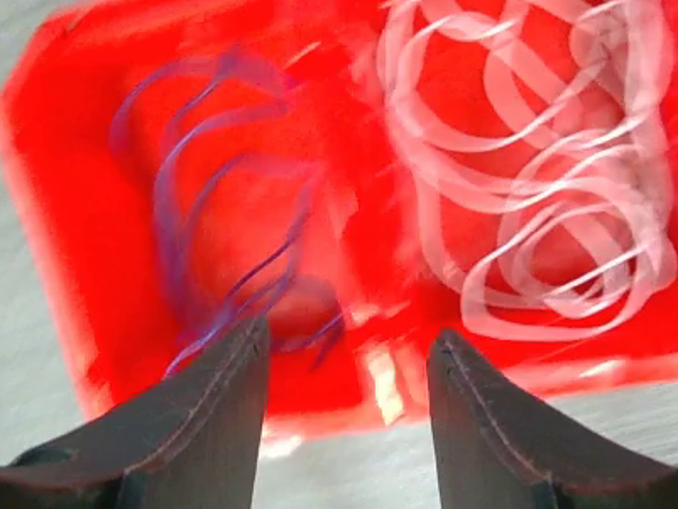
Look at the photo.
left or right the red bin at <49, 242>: left
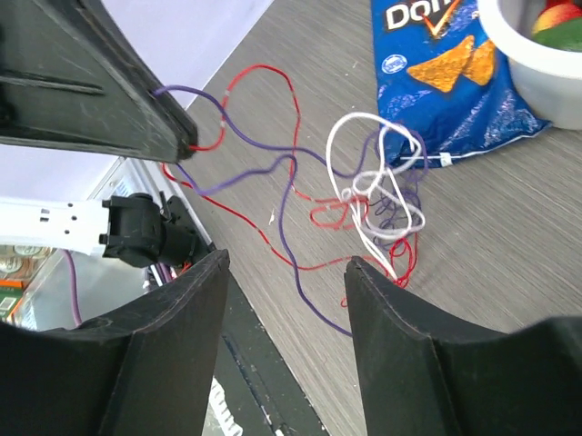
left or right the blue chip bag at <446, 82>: right
